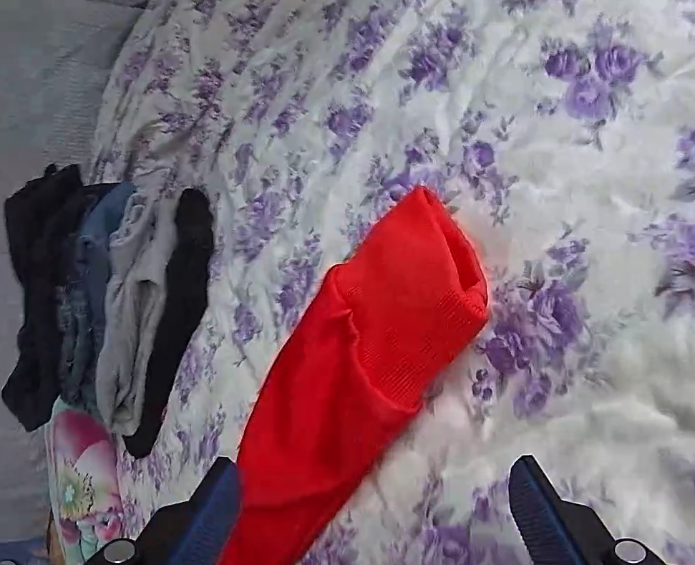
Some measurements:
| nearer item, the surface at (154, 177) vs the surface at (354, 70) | the surface at (354, 70) |
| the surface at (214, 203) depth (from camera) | 434 mm |
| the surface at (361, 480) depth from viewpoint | 190 mm |
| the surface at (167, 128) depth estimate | 517 mm |
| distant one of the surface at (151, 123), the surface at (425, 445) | the surface at (151, 123) |
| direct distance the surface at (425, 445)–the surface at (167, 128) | 514 mm |
